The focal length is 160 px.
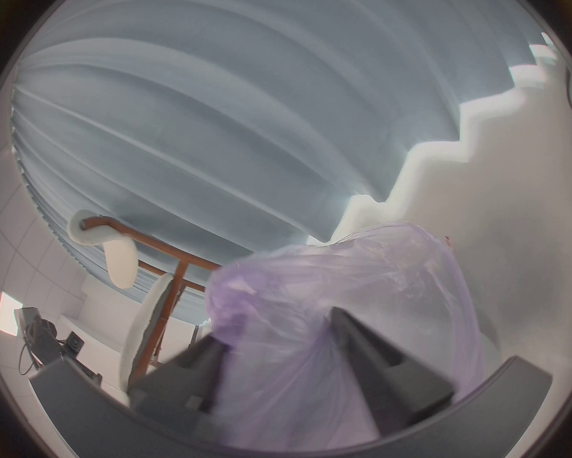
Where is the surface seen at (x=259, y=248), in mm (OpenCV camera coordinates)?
(-92, 66, 563)

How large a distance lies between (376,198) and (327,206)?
0.14 meters

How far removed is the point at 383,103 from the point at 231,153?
0.37m

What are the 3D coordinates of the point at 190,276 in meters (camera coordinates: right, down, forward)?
(-0.474, 0.233, 0.724)

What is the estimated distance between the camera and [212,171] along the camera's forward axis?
35.4 centimetres

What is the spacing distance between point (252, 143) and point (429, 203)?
434 millimetres

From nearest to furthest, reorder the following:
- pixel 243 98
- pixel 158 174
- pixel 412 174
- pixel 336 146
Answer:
pixel 243 98 → pixel 336 146 → pixel 412 174 → pixel 158 174

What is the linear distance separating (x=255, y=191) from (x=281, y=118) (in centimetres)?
18.4

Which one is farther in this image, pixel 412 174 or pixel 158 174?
pixel 158 174

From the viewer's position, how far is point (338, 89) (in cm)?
25.7

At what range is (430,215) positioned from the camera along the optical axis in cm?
27.5

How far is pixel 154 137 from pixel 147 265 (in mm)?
616

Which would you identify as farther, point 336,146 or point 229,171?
point 229,171

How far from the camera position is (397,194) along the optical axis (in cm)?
37.9

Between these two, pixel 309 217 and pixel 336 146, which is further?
pixel 309 217

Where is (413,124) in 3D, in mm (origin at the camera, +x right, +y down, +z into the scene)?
(292, -245, 276)

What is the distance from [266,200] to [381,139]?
0.31m

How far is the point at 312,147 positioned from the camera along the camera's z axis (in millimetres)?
299

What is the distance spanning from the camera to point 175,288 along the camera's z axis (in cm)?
44.3

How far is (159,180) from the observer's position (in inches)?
16.69

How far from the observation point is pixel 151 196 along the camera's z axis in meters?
0.42

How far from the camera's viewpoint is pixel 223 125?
0.34 meters

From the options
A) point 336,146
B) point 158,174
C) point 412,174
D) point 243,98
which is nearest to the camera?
point 243,98
